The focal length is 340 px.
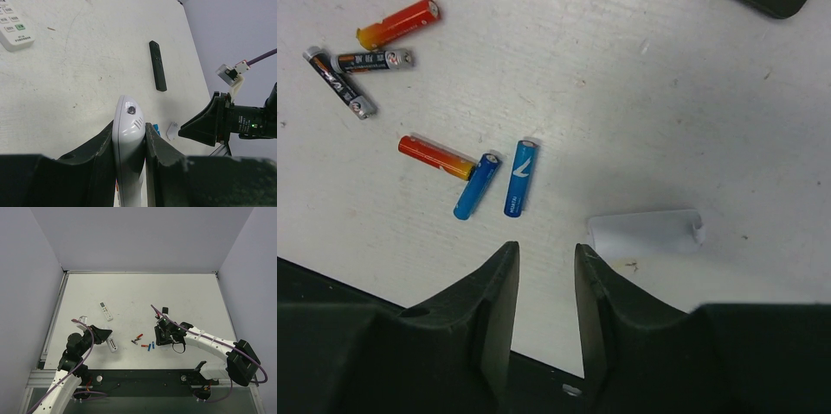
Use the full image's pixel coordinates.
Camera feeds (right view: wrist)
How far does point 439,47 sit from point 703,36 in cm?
12.4

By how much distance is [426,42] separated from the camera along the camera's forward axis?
0.558 feet

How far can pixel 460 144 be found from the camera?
0.190 metres

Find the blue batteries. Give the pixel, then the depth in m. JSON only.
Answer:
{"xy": [520, 178], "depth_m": 0.181}

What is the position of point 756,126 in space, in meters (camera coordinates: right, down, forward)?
(0.093, -0.037, 0.155)

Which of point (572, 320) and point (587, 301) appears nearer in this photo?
point (587, 301)

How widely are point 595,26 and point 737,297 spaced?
165mm

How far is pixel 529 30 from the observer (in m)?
0.158

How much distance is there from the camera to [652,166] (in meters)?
0.173

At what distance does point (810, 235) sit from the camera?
6.70 inches

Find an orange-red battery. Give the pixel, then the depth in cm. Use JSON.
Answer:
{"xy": [434, 157], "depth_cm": 18.9}

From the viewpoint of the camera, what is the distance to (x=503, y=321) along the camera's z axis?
10.1 cm

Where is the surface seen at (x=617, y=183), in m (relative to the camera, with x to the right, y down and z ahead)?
(0.035, -0.012, 0.180)

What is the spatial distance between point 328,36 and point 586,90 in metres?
0.141

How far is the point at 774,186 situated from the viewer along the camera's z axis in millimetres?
164

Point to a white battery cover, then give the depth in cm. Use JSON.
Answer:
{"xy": [645, 234], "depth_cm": 18.8}

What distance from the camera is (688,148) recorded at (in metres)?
0.165

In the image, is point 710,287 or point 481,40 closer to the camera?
point 481,40

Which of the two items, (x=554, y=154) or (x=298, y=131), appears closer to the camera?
(x=554, y=154)

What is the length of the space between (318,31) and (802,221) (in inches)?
10.59
